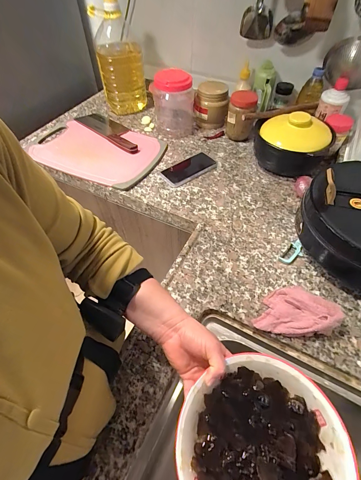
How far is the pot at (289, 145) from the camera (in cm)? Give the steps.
Endpoints: (254, 141), (334, 141)
Physical size ≈ 22.7 cm
Size in the image = 334 − 254 = 80 px
Focal length ≈ 250 px
Distance = focal length × physical size ÷ size in the image = 250 × 22.7 ÷ 80 = 70.9 cm
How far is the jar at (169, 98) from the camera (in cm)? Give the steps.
Endpoints: (169, 68), (178, 138)
Physical size ≈ 23.4 cm
Size in the image = √((178 − 169)² + (138 − 68)²) = 71 px
Distance = focal length × physical size ÷ size in the image = 250 × 23.4 ÷ 71 = 82.4 cm
